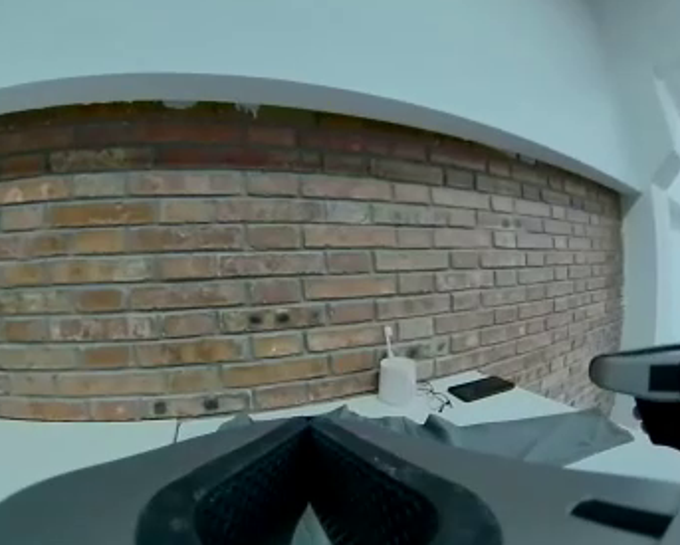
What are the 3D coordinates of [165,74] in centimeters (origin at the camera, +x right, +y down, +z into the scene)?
(-29.6, -35.3, 41.2)

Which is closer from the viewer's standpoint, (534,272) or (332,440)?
(332,440)

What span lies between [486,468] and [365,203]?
68.0 centimetres

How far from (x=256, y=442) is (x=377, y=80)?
67.4cm

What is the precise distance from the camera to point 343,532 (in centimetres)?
8.2

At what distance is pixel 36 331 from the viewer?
0.421 m

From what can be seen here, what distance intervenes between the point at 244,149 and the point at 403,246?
0.444 metres

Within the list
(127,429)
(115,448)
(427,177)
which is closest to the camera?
(115,448)

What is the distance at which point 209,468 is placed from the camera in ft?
0.223

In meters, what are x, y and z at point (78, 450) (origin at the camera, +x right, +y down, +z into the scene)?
(-0.459, 0.325, 0.365)

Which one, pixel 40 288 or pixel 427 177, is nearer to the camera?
pixel 40 288

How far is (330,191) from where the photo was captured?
67.5 cm

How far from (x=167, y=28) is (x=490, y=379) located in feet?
3.555

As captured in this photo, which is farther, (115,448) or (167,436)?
(167,436)

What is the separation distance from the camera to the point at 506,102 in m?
0.735

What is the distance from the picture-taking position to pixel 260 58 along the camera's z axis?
1.549 ft

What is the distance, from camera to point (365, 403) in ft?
2.181

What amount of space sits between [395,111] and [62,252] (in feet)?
2.558

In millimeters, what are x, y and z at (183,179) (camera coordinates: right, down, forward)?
(-319, -195, 548)

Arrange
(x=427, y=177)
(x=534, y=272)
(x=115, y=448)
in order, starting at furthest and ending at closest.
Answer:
(x=534, y=272) > (x=427, y=177) > (x=115, y=448)

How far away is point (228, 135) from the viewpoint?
1.914ft

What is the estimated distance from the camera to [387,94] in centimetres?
57.7

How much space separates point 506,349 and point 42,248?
1278 mm
